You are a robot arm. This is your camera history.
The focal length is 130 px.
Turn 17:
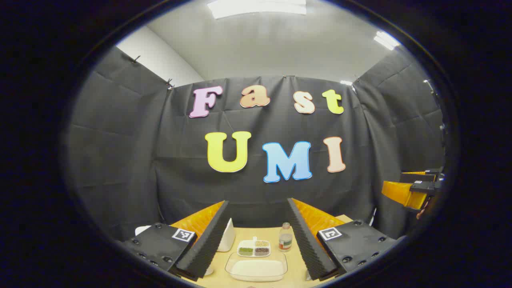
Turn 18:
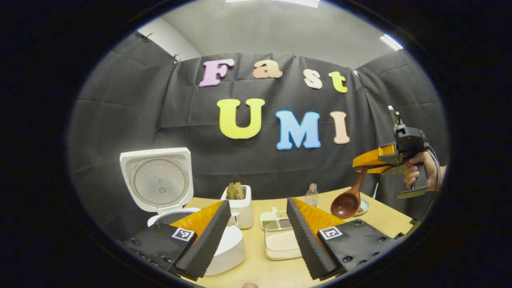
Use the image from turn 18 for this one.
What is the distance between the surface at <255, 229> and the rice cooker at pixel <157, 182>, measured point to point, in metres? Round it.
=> 0.49
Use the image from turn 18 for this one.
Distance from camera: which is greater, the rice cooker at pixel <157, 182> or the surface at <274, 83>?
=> surface at <274, 83>
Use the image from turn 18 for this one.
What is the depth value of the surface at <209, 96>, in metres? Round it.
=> 0.91
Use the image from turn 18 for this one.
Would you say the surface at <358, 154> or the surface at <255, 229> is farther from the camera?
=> surface at <358, 154>
